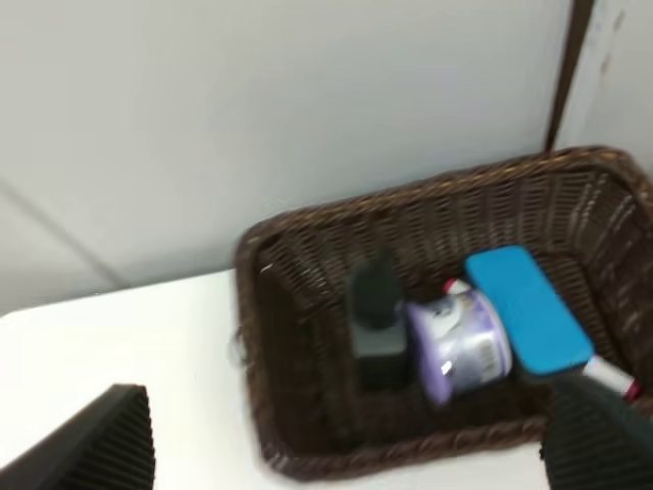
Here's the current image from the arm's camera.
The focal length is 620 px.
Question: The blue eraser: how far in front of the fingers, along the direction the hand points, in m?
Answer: 0.273 m.

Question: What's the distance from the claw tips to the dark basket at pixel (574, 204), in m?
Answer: 0.418 m.

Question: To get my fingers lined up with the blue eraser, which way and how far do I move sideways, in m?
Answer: Right: 0.151 m.

